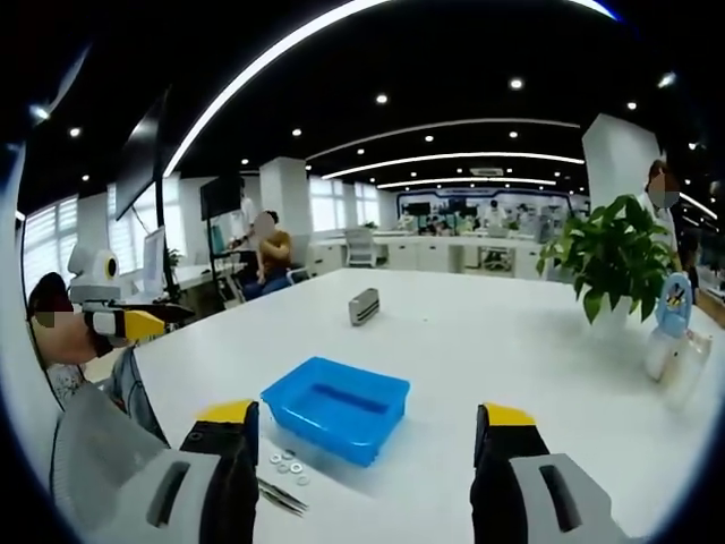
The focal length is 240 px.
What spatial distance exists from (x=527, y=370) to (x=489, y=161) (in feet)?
17.907

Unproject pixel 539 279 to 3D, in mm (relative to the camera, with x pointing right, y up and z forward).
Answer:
(1811, 116, 2012)

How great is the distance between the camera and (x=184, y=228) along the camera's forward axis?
310.6 centimetres

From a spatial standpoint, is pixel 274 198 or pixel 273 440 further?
pixel 274 198

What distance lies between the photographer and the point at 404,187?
17.900 ft

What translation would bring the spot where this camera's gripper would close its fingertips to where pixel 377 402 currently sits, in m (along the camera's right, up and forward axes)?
(0.014, -0.098, 0.188)

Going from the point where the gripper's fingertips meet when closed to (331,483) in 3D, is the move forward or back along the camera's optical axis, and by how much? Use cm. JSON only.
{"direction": "forward", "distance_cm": 6.9}

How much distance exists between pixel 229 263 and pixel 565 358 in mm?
2579

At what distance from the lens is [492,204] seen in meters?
4.347

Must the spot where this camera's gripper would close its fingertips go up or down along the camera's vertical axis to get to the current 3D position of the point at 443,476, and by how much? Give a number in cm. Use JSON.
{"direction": "down", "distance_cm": 13.8}

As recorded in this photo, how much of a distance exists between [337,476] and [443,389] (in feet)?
0.687

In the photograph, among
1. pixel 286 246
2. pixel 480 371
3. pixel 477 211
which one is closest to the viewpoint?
pixel 480 371

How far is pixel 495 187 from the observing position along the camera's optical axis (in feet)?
14.786

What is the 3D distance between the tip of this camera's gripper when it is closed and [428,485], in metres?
0.165

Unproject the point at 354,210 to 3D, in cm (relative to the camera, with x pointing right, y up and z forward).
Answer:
(-26.4, 185.6, 533.0)

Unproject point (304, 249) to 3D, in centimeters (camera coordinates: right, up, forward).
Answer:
(-62.7, 41.6, 237.9)

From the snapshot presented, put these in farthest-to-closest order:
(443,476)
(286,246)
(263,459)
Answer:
(286,246)
(263,459)
(443,476)

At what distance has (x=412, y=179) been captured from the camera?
5182 millimetres

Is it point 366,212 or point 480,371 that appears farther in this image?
point 366,212

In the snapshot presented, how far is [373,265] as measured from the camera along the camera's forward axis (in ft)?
9.743

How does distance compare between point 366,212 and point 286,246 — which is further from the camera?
point 366,212

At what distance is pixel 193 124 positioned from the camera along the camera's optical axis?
158.6 cm

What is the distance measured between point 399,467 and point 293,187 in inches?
160.85

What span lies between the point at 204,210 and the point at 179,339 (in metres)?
1.614

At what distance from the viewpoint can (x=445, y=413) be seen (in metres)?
0.288

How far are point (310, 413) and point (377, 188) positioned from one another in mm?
5684

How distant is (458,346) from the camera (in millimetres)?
460
